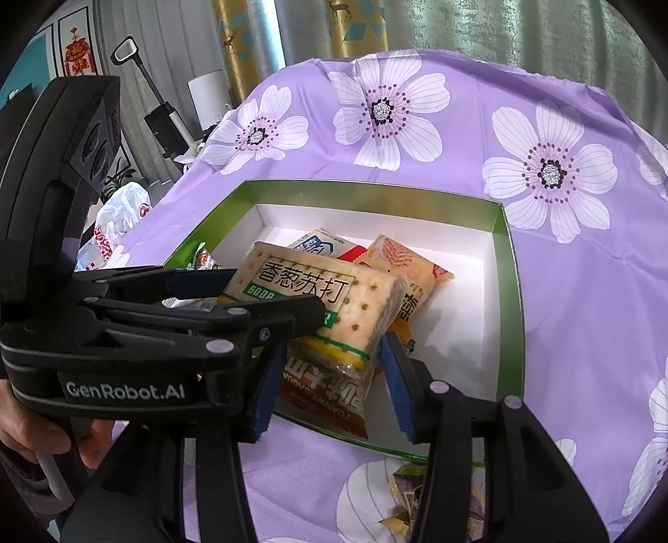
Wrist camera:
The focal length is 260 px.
Compute the depth of point x=540, y=297 in camera coordinates. (Unit: cm)
19 cm
Point x=185, y=100 from point x=258, y=370, distance? (Unit: cm)
159 cm
How far does the camera sit from point x=456, y=310? (Unit: cm)
20 cm
Find the difference in distance from the camera, point x=185, y=100 versus point x=266, y=195. (Unit: cm)
74 cm
Depth reading at point x=514, y=201? (Unit: cm)
29 cm
please estimate depth for point x=258, y=370
(Unit: cm)
8 cm
Quick sanity check: point x=367, y=459 more than 7 cm out from the camera?
yes
